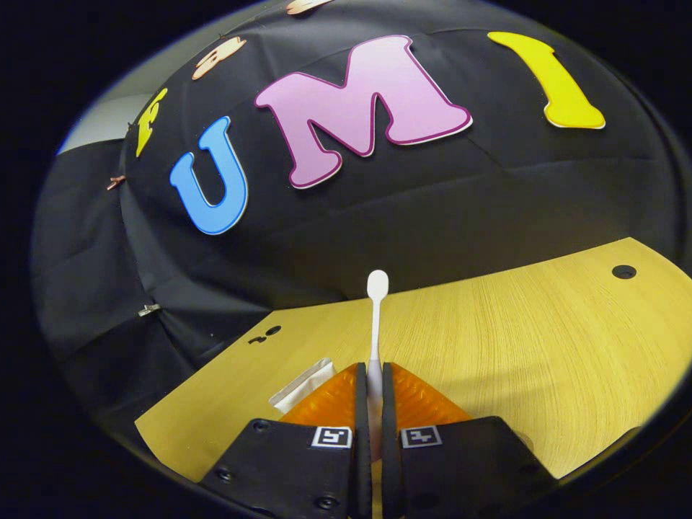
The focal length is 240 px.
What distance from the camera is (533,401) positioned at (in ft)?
0.40

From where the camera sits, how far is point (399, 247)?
47.1cm

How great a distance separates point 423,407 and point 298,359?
395 mm

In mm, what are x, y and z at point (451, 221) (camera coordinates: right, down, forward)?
(201, -84, 404)

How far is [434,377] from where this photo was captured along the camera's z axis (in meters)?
0.24

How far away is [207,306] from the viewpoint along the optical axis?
79.5 cm

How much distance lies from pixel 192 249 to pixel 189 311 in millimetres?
335

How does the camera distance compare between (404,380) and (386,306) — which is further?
(386,306)

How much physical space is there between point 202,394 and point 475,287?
2.239ft

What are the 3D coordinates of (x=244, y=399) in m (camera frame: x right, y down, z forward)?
(-0.200, 0.294, 0.328)

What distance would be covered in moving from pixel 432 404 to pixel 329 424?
0.05 m

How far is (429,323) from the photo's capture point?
0.36 meters

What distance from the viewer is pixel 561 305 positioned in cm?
21.7

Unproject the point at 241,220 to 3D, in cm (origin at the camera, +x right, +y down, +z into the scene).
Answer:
(-28.0, -11.7, 56.3)

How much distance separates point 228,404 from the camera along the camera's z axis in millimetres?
321

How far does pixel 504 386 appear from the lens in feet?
0.54

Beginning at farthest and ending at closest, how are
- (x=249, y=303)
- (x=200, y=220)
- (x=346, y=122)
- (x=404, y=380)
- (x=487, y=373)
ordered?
(x=249, y=303), (x=200, y=220), (x=346, y=122), (x=487, y=373), (x=404, y=380)

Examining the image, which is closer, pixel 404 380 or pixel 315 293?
pixel 404 380

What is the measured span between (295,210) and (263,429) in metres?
0.49

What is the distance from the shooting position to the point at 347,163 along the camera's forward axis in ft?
1.35

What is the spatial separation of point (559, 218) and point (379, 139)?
39.6 cm

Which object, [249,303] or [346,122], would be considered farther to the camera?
[249,303]

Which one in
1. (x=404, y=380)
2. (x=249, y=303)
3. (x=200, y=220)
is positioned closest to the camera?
(x=404, y=380)
